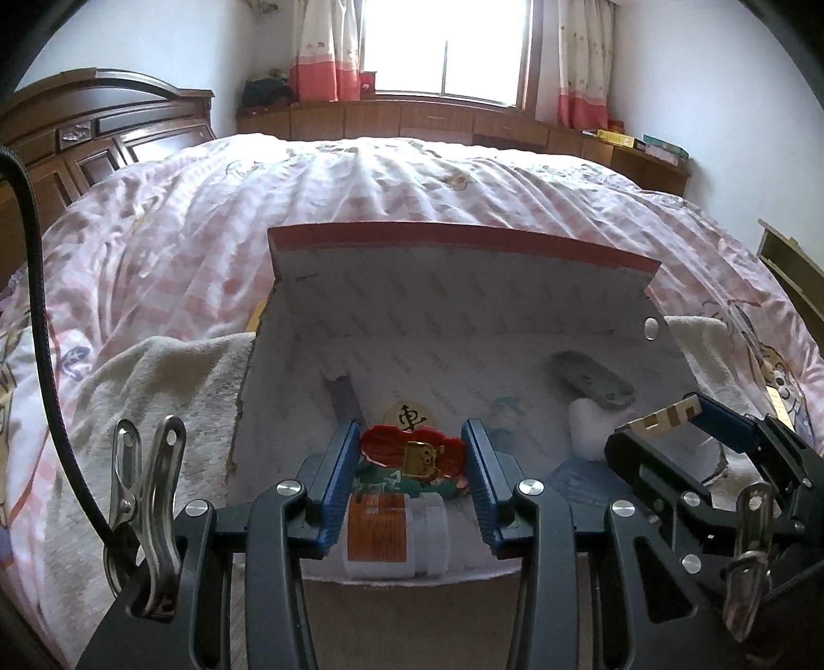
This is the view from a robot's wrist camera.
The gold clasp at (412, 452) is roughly 1.1 cm across.
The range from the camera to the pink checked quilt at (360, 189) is 36.0 cm.
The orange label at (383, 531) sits 10.9 cm from the camera.
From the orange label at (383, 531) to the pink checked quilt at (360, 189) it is 37.2 cm.
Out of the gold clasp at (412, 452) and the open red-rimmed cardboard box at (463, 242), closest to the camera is the gold clasp.
